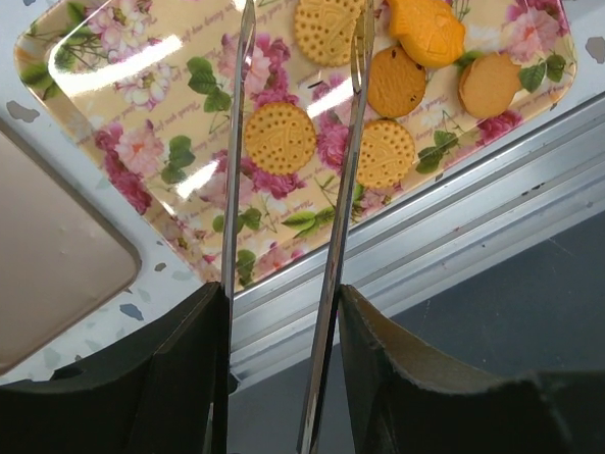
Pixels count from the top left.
Operator: What's the camera's distance to the point at x=396, y=422 (cm)? Answer in a sentence.
Robot: Seen from the camera, the point at x=396, y=422 lies at a depth of 6.4 centimetres.
Operator: What's the camera's distance to the point at x=87, y=281 (cm)? Answer in a sentence.
Robot: Seen from the camera, the point at x=87, y=281 lies at a depth of 30.9 centimetres.
Operator: What's the camera's distance to the point at x=1, y=253 (cm)? Answer in a sentence.
Robot: Seen from the camera, the point at x=1, y=253 lies at a depth of 29.4 centimetres.
Operator: What's the camera's distance to the point at x=503, y=40 (cm)? Answer in a sentence.
Robot: Seen from the camera, the point at x=503, y=40 lies at a depth of 25.4 centimetres.
